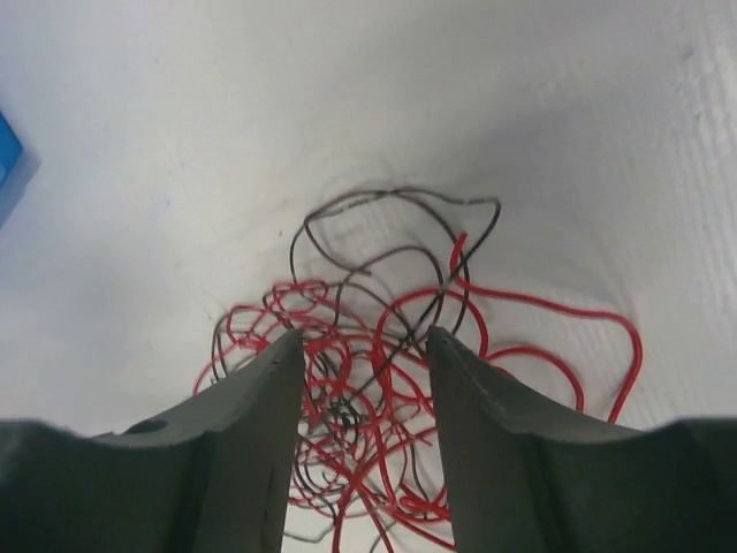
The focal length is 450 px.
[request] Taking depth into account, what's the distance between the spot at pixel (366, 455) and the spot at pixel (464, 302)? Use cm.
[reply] Approximately 11.4cm.
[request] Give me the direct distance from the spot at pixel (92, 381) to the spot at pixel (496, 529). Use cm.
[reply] Approximately 40.4cm.
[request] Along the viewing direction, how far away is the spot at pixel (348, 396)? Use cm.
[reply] Approximately 23.6cm.
